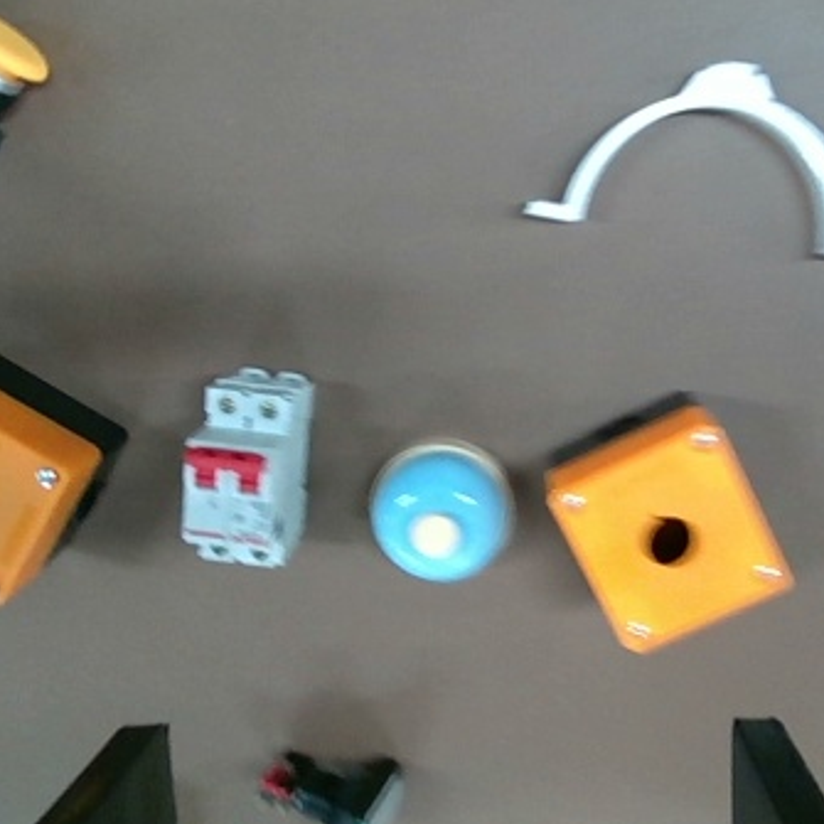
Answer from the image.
Prompt: Report the distance the orange box located at (653,505) lies ahead of the fingertips along the gripper's heading. [millimeters] Digits only.
Response: 219

Prompt: What's the sideways correction so the jaws line up with the orange box located at (653,505)? [millimeters] Digits only. Positive means right.
Response: 68

Prompt: What is the forward (approach-axis) distance from the jaw tips to the white curved clip? [millimeters] Digits only.
Response: 249

Prompt: In the wrist camera image, what side-to-side and up-down translation aligns the tool tip with the white curved clip? [millimeters] Digits only. Count right and up as positive.
Response: (103, 159)

